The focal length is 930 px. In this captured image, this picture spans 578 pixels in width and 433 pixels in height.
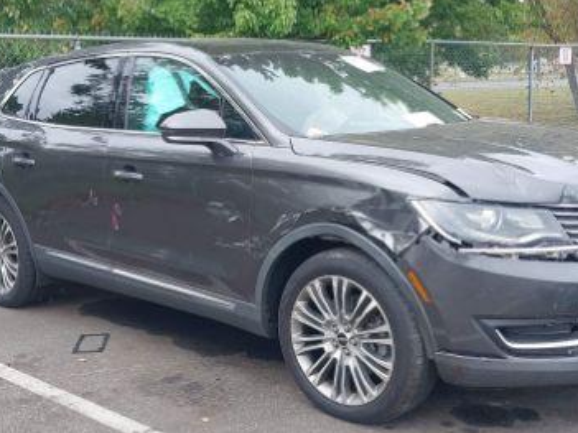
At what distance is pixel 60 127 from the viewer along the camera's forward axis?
5709mm

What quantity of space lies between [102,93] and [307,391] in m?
2.28

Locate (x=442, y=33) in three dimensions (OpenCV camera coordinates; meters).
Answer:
(2.37, -2.84, 14.49)

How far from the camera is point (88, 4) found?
12090mm

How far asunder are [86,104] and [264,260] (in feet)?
6.07

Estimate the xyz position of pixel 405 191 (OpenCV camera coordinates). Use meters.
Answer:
(0.49, -0.10, 3.91)

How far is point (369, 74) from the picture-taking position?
5464 mm

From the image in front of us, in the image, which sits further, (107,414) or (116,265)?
(116,265)

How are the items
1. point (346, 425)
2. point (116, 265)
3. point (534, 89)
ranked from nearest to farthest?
point (346, 425), point (116, 265), point (534, 89)

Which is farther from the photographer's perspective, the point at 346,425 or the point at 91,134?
the point at 91,134

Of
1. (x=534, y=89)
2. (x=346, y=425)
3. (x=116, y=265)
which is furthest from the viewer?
(x=534, y=89)

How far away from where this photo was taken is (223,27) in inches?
431

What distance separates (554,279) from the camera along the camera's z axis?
147 inches

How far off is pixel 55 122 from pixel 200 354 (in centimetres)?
178

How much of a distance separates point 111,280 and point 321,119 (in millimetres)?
1602

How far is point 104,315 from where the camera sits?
6025mm

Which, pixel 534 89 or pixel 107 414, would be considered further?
pixel 534 89

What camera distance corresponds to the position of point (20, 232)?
597 centimetres

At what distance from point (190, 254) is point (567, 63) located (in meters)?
13.3

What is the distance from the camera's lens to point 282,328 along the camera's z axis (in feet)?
14.4

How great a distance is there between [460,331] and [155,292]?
1929 millimetres

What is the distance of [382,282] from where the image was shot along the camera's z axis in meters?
3.96

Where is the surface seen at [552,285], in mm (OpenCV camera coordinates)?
(1051, 277, 3713)
